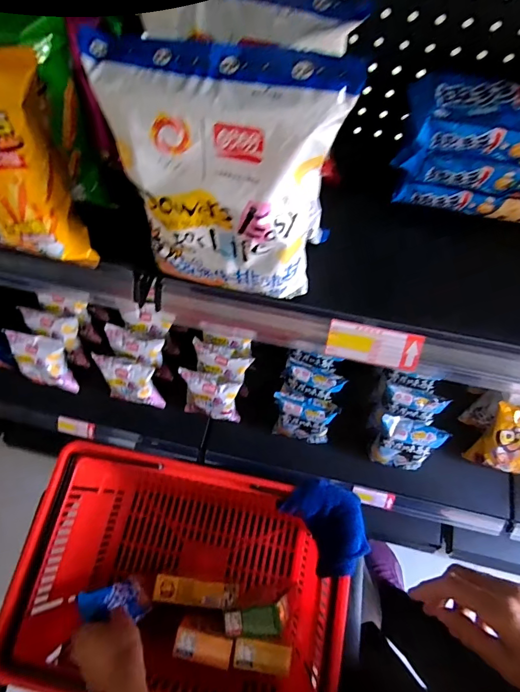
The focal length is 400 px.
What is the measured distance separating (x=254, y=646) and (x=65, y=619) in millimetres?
304

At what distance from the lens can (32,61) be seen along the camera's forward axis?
287 mm

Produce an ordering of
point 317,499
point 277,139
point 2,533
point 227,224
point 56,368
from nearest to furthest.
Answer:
point 277,139 → point 227,224 → point 317,499 → point 56,368 → point 2,533

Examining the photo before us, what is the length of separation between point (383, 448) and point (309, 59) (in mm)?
754

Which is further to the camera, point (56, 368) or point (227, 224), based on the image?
point (56, 368)

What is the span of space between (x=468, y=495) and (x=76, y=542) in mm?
824

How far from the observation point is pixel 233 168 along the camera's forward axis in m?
0.270

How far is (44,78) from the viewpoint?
33.8 centimetres

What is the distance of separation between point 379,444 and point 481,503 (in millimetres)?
298

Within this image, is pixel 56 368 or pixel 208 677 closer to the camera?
pixel 208 677

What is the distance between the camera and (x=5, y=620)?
1.830 feet

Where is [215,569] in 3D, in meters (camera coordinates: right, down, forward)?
(-0.088, 0.447, 0.801)

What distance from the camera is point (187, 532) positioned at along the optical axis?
32.37 inches

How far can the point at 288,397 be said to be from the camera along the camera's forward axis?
0.831m

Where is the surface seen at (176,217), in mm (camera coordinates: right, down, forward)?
(-65, -99, 310)

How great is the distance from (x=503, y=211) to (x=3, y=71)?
46.2 centimetres

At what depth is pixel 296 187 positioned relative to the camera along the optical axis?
0.967ft

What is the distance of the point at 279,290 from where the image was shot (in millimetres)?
381

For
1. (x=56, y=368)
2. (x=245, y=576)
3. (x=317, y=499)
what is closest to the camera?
(x=317, y=499)

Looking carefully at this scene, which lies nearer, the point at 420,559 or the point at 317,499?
the point at 317,499

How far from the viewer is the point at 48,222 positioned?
37.6cm

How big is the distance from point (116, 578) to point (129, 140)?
2.698ft

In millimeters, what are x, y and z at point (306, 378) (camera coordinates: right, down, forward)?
(99, 68, 853)
